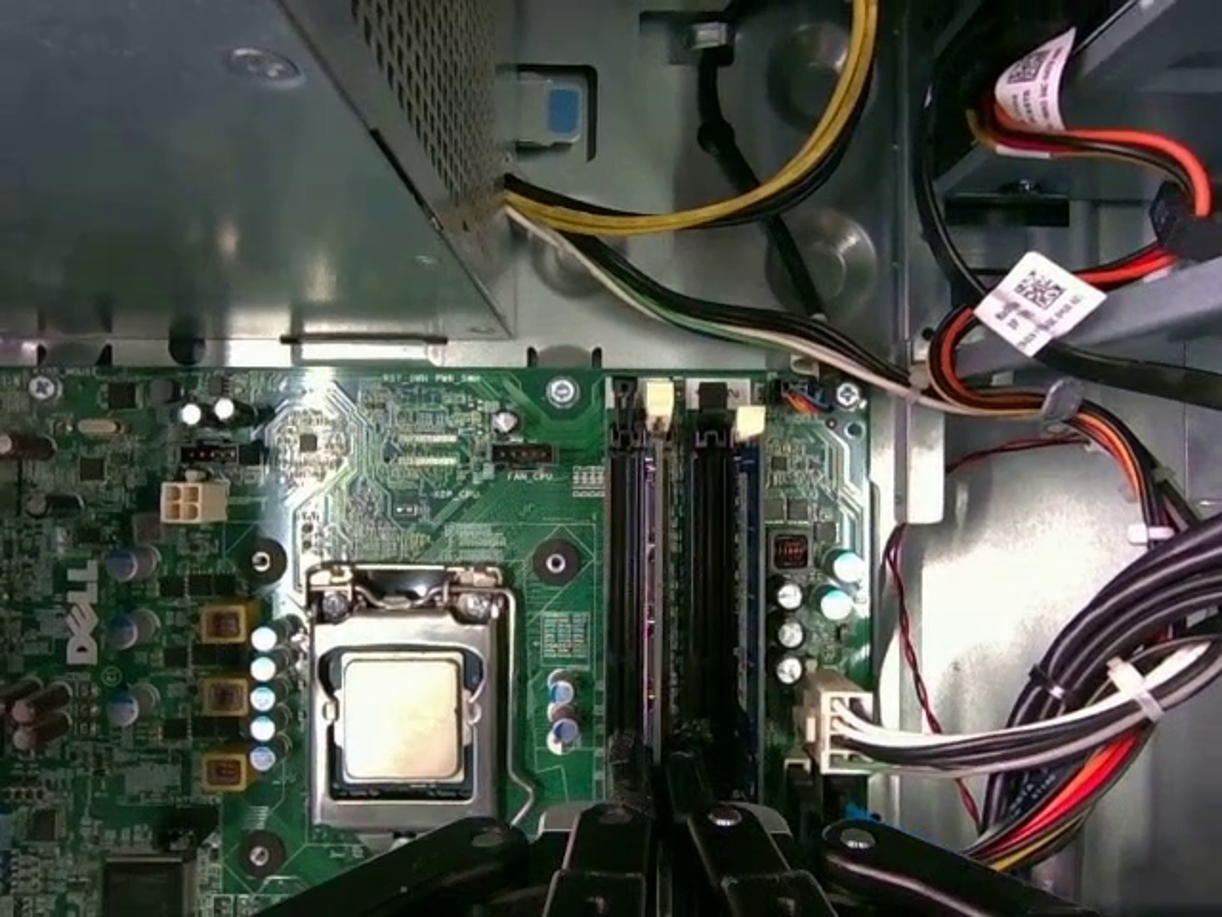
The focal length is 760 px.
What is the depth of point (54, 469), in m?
0.192
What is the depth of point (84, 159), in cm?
8.5
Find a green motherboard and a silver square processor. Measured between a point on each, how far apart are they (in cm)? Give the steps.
Green motherboard: at (312, 602), depth ~ 19.0 cm
Silver square processor: at (401, 707), depth ~ 18.7 cm
Gap in the image plane ~ 3.5 cm
Depth gap = 19.0 - 18.7 = 0.3 cm
Straight-line distance = sqrt(gap in the image plane**2 + depth gap**2) = sqrt(3.5**2 + 0.3**2) = 3.5 cm
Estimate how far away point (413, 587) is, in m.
0.191
